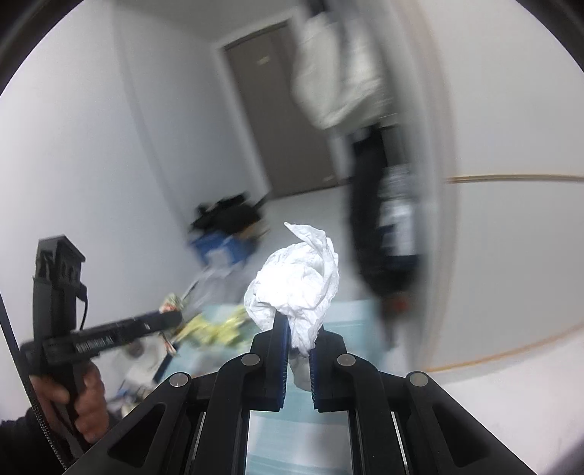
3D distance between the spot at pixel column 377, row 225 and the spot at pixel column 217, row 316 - 470 millimeters
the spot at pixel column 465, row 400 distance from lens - 473 millimeters
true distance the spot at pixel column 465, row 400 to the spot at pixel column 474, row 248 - 601 millimeters
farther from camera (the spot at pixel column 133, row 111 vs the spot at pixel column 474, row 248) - The spot at pixel column 133, row 111
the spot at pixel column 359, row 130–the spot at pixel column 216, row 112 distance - 2057 millimeters
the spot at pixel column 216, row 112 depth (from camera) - 2007 millimeters
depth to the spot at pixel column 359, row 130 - 451 millimeters
